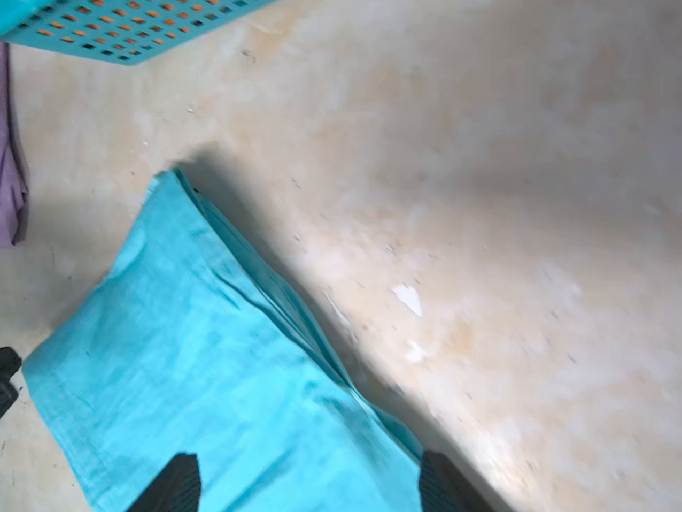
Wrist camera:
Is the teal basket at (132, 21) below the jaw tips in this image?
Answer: no
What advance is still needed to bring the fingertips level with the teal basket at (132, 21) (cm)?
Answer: roughly 17.3 centimetres
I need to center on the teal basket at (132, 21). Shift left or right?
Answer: left
